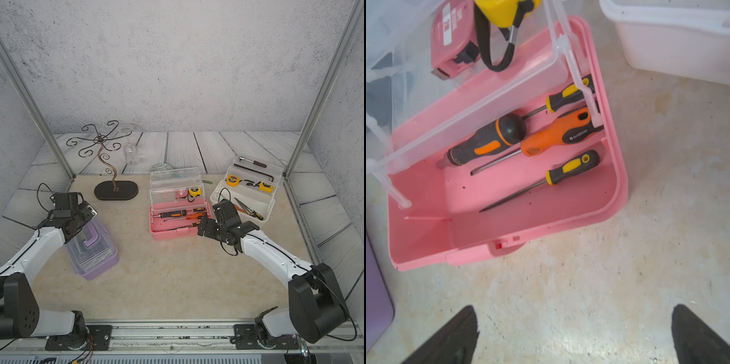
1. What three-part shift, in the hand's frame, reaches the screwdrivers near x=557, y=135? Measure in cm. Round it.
left by 2 centimetres / up by 4 centimetres / forward by 14 centimetres
